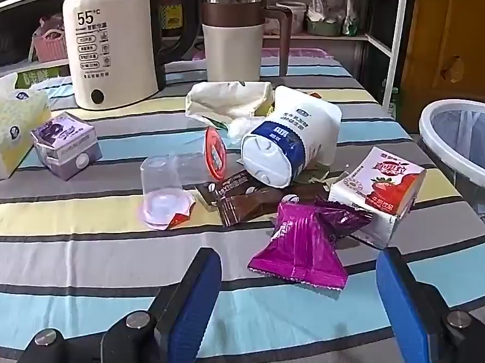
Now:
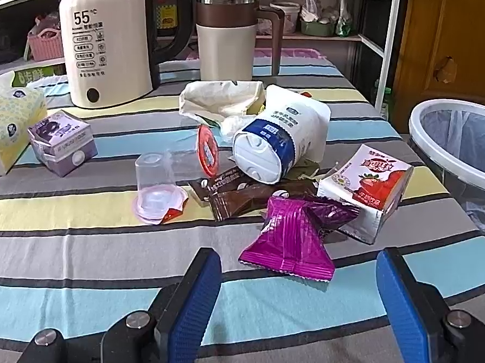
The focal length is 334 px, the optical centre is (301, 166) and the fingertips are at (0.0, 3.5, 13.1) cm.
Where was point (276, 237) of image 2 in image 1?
[287, 244]
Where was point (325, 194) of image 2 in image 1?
[337, 199]
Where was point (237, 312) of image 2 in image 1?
[246, 322]
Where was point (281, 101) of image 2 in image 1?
[290, 102]
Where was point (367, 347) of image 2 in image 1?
[380, 358]
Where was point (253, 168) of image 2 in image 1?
[262, 171]
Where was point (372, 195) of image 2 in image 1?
[385, 199]
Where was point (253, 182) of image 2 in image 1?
[262, 186]
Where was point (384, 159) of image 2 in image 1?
[397, 162]
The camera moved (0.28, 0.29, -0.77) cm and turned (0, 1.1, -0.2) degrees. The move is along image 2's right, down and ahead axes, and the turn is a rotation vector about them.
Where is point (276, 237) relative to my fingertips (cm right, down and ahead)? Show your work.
Match in image 1: (287, 244)
Lens distortion: small
Corrected for the turn = (287, 244) rotated by (0, -1.1, 0.2) degrees = (280, 244)
Parallax in y = 244 - 237 = 7 px, too small to triangulate
Estimated depth ≈ 20.6 cm
Right of the camera = (x - centre x) · depth / focal length = (276 - 301) · 20.6 / 334 = -1.5 cm
Down from the camera = (y - centre y) · depth / focal length = (237 - 166) · 20.6 / 334 = 4.4 cm
From the fingertips = (right, down, depth) - fingertips = (-1.5, 4.4, 20.6) - (0.0, 3.5, 13.1) = (-1.5, 0.9, 7.5) cm
Would closing now pinch that exact spot? no
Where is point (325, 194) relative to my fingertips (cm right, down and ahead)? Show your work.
Match in image 1: (337, 199)
Lens distortion: small
Corrected for the turn = (337, 199) rotated by (0, -1.1, 0.2) degrees = (330, 199)
Parallax in x = 330 - 325 = 5 px, too small to triangulate
Estimated depth ≈ 23.4 cm
Right of the camera = (x - centre x) · depth / focal length = (325 - 301) · 23.4 / 334 = 1.7 cm
Down from the camera = (y - centre y) · depth / focal length = (194 - 166) · 23.4 / 334 = 2.0 cm
From the fingertips = (right, down, depth) - fingertips = (1.7, 2.0, 23.4) - (0.0, 3.5, 13.1) = (1.7, -1.5, 10.3) cm
Would closing now pinch that exact spot? no
